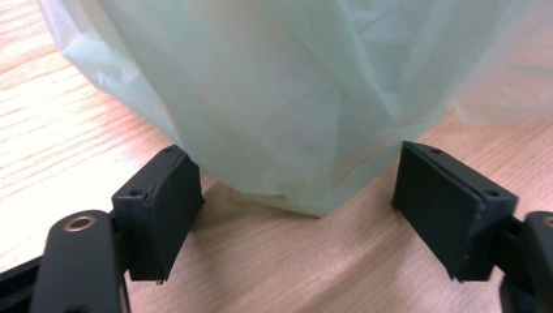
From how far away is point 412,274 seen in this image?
11.3cm

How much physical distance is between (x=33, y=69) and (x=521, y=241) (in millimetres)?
205

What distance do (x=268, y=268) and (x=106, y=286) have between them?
0.071 m

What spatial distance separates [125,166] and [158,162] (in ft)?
0.165

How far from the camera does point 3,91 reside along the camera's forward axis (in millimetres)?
136

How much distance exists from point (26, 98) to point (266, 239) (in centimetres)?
13.3

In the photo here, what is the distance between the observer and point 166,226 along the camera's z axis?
7.5 centimetres

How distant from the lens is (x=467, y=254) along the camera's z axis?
0.072 metres

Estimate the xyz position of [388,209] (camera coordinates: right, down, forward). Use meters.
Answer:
(0.046, 0.022, 0.117)

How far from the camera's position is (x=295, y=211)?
0.348 ft

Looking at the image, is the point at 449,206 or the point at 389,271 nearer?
the point at 449,206

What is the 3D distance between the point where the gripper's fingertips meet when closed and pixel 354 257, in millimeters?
40

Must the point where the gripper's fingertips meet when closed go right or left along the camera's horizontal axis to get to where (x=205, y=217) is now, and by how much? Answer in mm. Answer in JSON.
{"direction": "left", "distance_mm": 40}

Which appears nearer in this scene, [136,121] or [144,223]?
[144,223]

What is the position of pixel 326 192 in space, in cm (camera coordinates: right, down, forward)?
(1.7, 1.2, 9.7)

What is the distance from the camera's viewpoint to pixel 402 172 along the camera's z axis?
0.321 ft

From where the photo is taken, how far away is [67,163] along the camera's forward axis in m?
0.122

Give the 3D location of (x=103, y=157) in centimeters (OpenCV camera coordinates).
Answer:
(-7.6, 0.0, 12.4)

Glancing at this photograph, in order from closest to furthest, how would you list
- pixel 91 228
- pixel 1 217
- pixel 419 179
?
pixel 91 228
pixel 419 179
pixel 1 217

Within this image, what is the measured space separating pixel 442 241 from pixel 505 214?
1.8 cm

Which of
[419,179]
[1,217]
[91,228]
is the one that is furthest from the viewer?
[1,217]

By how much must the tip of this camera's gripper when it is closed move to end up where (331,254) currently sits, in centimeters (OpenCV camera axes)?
(1.3, 3.2, 0.1)

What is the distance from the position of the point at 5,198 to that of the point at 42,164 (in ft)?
0.058

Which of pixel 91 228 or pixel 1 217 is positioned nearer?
pixel 91 228

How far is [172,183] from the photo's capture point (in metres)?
0.079

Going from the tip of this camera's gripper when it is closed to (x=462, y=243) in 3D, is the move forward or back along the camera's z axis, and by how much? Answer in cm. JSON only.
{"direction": "back", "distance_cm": 4.0}

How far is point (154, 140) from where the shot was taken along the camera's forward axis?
128 millimetres
